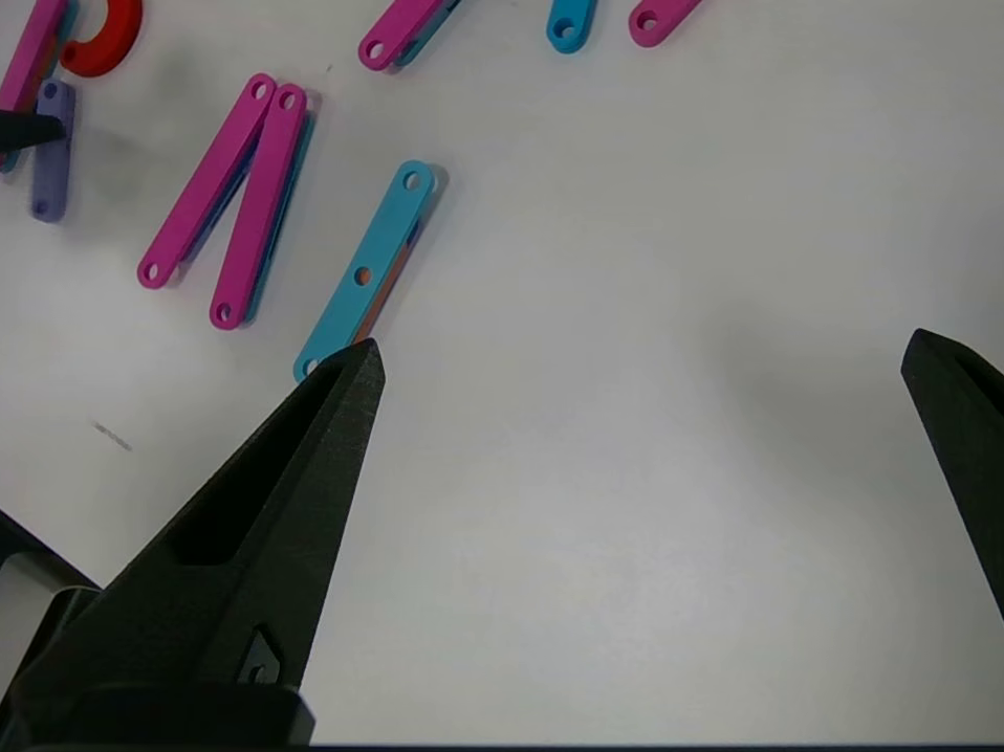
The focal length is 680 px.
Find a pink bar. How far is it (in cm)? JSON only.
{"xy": [234, 142], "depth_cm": 35.0}
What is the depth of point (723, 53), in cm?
29.1
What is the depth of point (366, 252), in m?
0.319
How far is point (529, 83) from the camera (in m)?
0.317
